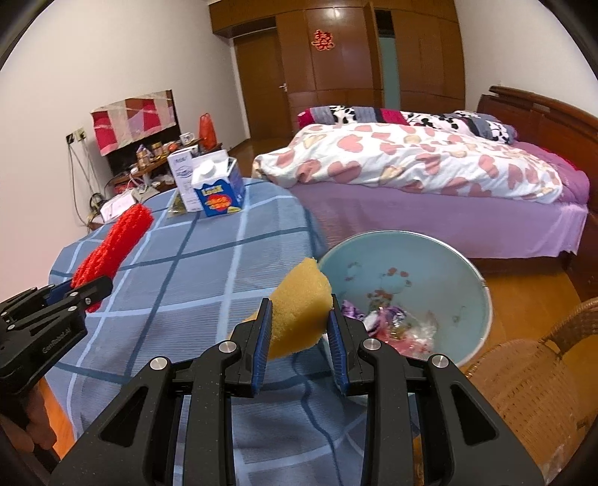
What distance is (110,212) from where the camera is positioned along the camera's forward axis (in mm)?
1032

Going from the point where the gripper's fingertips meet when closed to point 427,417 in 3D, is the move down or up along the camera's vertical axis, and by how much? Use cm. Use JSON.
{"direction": "down", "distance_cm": 1.7}

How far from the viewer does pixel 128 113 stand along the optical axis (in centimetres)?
119.9

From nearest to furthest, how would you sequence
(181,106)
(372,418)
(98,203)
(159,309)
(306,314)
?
(372,418) < (306,314) < (159,309) < (98,203) < (181,106)

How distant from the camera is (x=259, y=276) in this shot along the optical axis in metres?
0.260

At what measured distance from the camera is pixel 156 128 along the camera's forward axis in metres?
1.538

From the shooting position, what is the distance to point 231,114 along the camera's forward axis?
3225 millimetres

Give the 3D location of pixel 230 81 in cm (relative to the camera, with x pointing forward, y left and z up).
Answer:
(302.4, 108.8, 271.8)

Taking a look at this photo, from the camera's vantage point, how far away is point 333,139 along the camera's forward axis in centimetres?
80.5

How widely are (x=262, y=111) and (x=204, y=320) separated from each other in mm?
4079

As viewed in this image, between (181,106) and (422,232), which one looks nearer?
(422,232)

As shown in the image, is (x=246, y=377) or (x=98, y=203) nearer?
(x=246, y=377)

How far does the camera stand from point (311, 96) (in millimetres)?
2783

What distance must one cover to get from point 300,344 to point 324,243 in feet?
0.812

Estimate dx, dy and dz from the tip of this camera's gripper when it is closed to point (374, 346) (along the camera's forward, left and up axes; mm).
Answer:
(-55, -27, 0)

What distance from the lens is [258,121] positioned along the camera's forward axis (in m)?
3.624

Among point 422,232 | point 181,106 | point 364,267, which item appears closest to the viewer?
point 364,267

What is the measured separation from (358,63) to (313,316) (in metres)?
3.443

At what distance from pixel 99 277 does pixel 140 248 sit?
0.266 metres

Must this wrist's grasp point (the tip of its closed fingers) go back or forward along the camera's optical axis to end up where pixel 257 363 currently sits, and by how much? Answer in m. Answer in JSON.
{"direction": "back", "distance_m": 0.057}

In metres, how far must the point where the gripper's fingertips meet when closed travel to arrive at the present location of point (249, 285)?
0.131

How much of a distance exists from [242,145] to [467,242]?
373.8 centimetres

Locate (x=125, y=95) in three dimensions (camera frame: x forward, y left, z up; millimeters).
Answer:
(1232, 1451, 1272)

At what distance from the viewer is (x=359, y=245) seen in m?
0.322

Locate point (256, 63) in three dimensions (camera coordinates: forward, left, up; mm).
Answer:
(2938, 656, 3030)

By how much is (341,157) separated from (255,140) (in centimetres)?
361.8

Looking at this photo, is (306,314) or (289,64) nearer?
(306,314)
